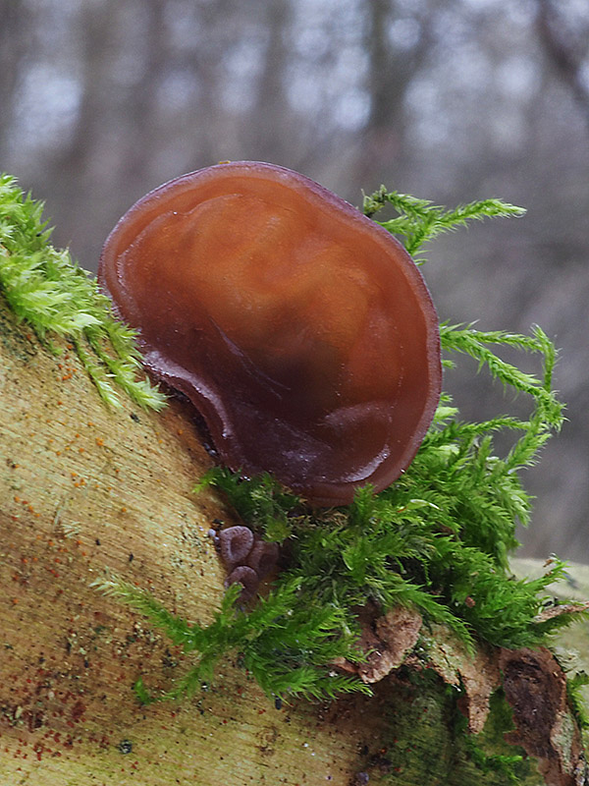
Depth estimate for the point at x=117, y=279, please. 11.0 cm
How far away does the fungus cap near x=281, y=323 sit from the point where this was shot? 11.1 cm
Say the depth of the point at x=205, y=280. 10.9 cm
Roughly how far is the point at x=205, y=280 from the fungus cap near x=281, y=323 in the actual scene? 0.9 cm
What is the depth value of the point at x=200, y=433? 11.2 cm
